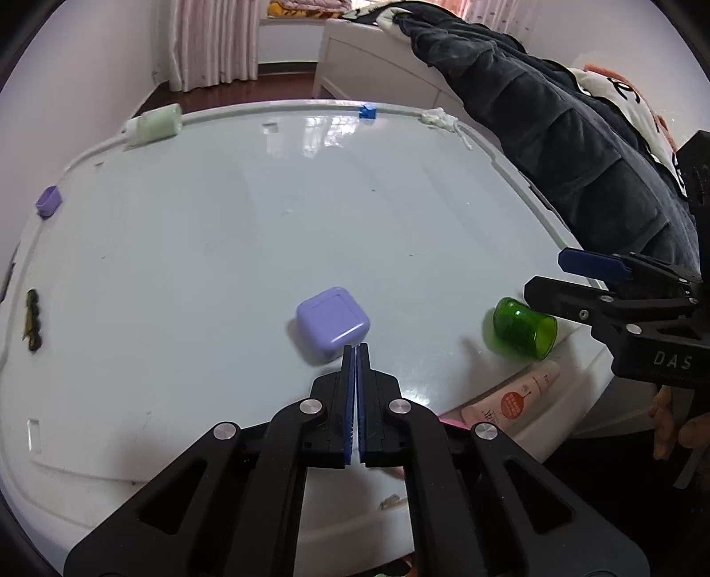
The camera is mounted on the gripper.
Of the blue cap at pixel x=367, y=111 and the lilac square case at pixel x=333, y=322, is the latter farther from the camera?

Nope

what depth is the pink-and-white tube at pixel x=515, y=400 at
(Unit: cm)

13.4cm

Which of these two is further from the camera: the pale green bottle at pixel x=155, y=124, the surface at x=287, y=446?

The pale green bottle at pixel x=155, y=124

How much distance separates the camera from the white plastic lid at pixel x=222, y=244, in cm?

16.6cm

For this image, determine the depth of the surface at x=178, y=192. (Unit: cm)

18.3cm

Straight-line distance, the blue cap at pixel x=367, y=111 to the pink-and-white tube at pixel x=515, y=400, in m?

0.343m

